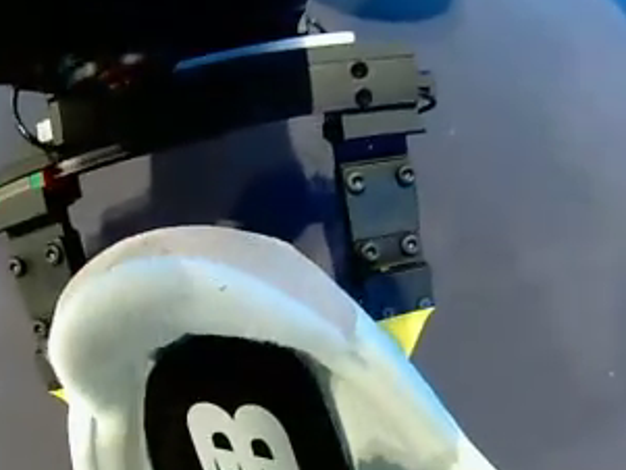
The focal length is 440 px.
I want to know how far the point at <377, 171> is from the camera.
11.9 cm
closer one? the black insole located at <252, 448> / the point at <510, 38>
the black insole located at <252, 448>
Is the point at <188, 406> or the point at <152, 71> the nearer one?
the point at <152, 71>
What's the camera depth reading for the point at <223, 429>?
12.1 cm
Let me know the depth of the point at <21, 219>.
10.6 cm
